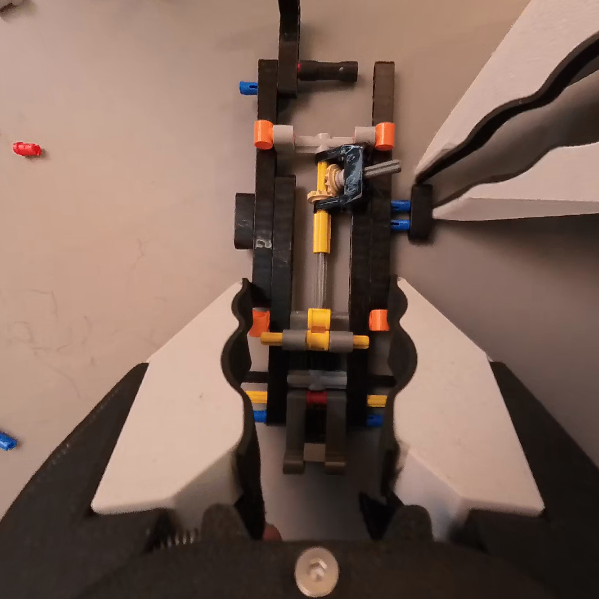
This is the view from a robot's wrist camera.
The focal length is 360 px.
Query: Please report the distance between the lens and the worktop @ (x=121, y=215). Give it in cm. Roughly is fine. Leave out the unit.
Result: 17
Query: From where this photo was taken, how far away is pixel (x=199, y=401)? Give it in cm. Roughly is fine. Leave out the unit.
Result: 8
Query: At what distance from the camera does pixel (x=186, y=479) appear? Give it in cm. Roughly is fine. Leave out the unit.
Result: 6
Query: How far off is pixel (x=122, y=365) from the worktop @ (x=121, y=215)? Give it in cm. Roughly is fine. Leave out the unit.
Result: 7
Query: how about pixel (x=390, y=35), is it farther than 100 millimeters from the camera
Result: Yep.
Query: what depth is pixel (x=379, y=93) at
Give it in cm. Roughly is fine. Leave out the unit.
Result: 15
